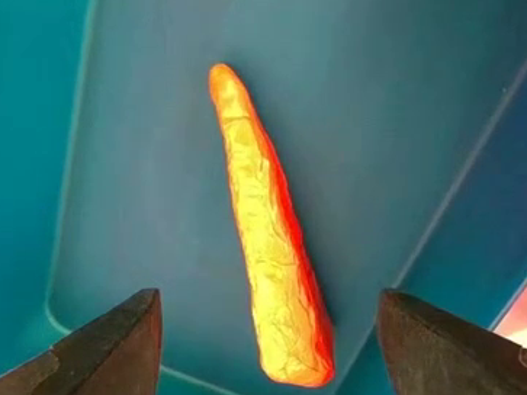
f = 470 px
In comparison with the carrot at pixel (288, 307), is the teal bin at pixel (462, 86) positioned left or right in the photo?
Right
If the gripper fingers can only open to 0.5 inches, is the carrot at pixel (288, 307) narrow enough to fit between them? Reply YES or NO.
NO
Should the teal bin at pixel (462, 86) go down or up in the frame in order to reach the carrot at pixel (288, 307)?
Down
